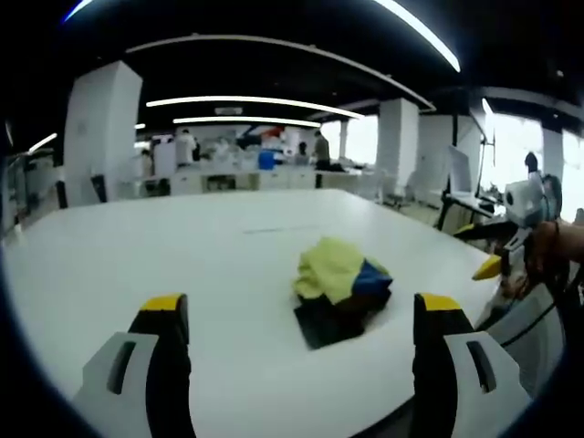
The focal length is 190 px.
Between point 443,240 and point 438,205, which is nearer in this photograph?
point 443,240

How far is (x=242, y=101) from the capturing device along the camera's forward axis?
5264 millimetres

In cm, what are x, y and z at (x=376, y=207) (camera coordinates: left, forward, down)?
(-41.5, 98.8, -3.9)

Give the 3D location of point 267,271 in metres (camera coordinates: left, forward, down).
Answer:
(0.068, 0.408, 0.123)

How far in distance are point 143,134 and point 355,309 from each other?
6916mm

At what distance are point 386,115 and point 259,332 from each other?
5.168 meters

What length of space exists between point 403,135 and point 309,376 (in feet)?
15.847

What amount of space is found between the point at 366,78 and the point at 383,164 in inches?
85.51

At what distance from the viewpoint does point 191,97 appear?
11.970 ft

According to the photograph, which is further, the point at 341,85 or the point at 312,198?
the point at 341,85

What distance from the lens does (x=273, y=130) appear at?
19.165 feet

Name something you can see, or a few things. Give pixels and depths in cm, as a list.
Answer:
- crumpled garment [342, 287]: 28.0 cm
- large white table [228, 265]: 41.6 cm

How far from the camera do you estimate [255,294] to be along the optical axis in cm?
33.5

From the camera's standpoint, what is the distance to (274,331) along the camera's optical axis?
0.253m

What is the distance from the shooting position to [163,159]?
192.4 cm

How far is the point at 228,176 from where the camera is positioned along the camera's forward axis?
4852 millimetres

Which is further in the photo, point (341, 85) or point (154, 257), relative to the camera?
point (341, 85)

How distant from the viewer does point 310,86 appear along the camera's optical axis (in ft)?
13.084
